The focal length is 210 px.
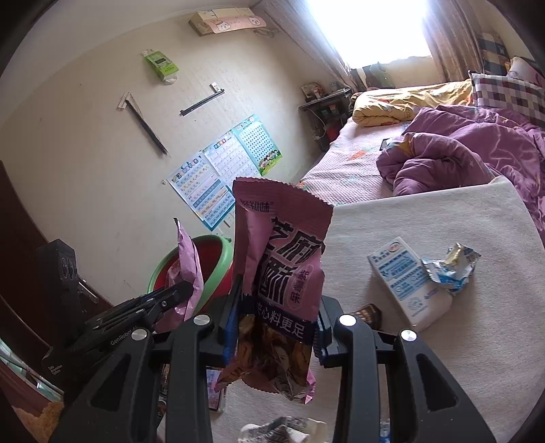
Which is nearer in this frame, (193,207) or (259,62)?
(193,207)

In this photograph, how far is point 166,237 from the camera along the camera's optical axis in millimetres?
1425

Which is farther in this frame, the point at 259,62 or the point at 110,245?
the point at 259,62

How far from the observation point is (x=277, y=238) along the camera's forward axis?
0.307 ft

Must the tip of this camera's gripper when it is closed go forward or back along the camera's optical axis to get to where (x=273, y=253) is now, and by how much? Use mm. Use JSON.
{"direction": "back", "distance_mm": 37}

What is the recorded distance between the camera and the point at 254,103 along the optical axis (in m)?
1.912

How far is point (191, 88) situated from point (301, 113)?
1.510 meters

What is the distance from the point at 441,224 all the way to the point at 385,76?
2571 millimetres

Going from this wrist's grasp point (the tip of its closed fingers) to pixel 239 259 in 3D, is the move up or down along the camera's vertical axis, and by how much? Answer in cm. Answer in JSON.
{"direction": "up", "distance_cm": 2.1}

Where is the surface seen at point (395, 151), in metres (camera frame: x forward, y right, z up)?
(0.776, 0.557, 0.351)

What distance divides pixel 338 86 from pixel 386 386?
3.012 meters

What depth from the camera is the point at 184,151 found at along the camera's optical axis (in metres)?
1.473

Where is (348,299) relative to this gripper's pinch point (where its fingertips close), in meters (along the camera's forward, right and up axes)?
(0.122, 0.099, -0.055)

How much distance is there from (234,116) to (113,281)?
175.1 cm

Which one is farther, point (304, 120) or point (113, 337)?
point (304, 120)

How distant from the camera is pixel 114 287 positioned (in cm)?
113.9

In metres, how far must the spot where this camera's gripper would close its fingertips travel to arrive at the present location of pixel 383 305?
0.170

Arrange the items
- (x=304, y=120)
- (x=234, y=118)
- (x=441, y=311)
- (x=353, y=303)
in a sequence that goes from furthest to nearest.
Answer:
1. (x=304, y=120)
2. (x=234, y=118)
3. (x=353, y=303)
4. (x=441, y=311)

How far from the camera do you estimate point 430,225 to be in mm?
249

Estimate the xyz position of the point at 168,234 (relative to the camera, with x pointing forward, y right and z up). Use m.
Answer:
(1.436, -0.776, -0.037)

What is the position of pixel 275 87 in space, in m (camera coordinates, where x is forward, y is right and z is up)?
(2.094, 0.037, 1.702)

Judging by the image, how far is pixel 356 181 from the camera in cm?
100.1

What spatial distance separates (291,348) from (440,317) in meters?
0.201

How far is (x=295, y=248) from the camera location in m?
0.089

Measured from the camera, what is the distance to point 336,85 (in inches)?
86.98

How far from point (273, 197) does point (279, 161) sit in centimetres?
223.1

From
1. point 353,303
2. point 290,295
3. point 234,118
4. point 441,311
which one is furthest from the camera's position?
point 234,118
